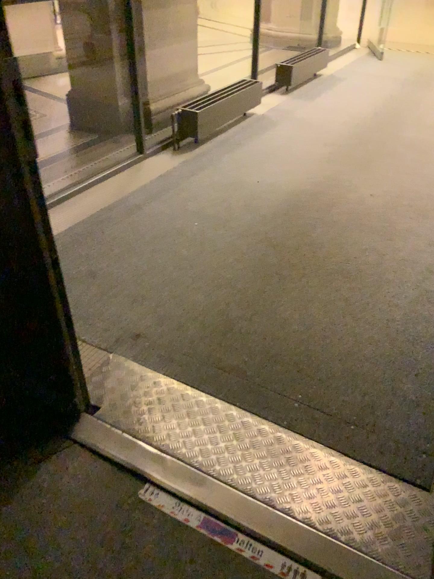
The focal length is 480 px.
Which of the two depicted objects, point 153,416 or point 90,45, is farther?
point 90,45

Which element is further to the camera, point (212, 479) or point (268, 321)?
point (268, 321)

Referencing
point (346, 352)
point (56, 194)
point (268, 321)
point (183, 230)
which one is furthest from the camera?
point (56, 194)

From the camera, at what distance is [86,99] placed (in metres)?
4.25

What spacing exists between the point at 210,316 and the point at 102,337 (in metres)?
0.48

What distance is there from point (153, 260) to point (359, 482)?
1.49m

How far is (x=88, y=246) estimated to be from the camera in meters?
2.63

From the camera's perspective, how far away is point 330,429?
163 centimetres

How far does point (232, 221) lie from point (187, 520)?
1.86 meters

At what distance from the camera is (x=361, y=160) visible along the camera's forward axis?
3684 mm

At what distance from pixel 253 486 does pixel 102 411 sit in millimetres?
574

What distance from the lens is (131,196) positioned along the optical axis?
3137 mm

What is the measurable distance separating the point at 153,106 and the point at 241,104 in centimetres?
81

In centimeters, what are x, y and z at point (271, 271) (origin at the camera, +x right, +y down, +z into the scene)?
(28, -6, 243)

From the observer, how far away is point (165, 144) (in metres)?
3.91

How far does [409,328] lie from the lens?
6.76 feet

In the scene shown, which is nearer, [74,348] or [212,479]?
[212,479]

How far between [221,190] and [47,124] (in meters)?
2.14

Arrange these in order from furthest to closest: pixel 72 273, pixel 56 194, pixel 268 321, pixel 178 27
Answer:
pixel 178 27
pixel 56 194
pixel 72 273
pixel 268 321

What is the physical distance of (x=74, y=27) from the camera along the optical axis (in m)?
3.99

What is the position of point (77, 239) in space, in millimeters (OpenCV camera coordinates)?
(-780, -244, 2689)

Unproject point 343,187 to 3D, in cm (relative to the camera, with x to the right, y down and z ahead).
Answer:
(87, -65, 327)

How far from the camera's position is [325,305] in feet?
7.25
